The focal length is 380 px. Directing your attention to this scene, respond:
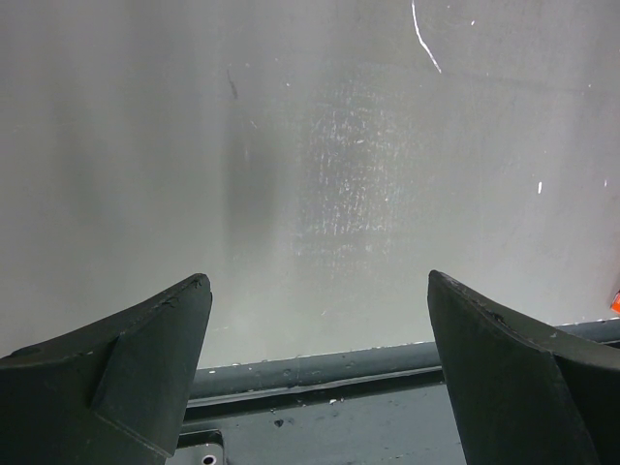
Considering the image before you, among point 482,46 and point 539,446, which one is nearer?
point 539,446

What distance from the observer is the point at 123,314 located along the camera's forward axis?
10.1 cm

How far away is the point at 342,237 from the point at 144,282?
11.6 centimetres

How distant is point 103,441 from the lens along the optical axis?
0.077 m

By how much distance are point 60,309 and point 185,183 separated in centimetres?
9.5

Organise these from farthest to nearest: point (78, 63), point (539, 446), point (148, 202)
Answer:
point (148, 202) → point (78, 63) → point (539, 446)

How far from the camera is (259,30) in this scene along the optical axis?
0.602 ft

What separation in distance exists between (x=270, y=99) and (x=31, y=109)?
109mm

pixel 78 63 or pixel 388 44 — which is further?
pixel 388 44

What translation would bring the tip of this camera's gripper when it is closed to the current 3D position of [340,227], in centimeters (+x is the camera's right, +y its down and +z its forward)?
(1.5, -2.3, 8.1)

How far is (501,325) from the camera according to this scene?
0.090 metres

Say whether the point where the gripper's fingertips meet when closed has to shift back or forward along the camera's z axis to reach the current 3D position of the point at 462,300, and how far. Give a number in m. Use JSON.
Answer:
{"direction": "back", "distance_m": 0.038}

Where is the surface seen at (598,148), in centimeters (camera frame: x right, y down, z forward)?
(20.3, -6.0, 26.8)

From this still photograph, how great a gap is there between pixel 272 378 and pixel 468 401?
0.175 m

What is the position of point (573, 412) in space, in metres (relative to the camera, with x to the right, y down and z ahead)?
(0.043, 0.030, 0.062)

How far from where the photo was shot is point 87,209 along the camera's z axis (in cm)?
18.8

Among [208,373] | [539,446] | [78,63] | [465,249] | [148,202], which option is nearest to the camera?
[539,446]

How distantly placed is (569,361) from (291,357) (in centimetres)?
20.6

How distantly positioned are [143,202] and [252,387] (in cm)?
14.3

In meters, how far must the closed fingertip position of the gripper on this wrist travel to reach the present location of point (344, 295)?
0.102

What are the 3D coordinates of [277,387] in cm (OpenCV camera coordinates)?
(-2.6, 10.7, 26.2)

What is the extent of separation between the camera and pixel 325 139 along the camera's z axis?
0.210 m

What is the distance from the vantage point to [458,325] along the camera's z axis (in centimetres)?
11.4

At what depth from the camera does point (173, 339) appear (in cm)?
11.2

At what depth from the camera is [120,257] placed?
0.200 meters

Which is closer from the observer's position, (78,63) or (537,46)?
(78,63)

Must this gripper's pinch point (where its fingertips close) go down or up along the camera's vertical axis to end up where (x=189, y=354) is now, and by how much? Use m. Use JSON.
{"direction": "down", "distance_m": 0.021}
